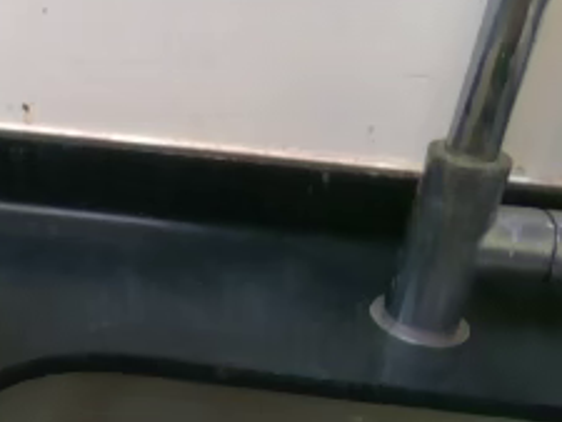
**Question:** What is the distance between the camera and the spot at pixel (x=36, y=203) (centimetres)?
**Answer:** 49.7

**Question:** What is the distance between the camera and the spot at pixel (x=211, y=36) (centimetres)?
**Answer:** 49.1

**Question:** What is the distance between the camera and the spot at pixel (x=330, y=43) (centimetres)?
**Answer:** 50.1

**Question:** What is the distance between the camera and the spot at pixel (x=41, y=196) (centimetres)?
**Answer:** 49.6

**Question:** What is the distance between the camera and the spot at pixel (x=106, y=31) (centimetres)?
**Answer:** 48.2

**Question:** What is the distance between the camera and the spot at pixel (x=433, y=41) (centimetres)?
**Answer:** 50.7

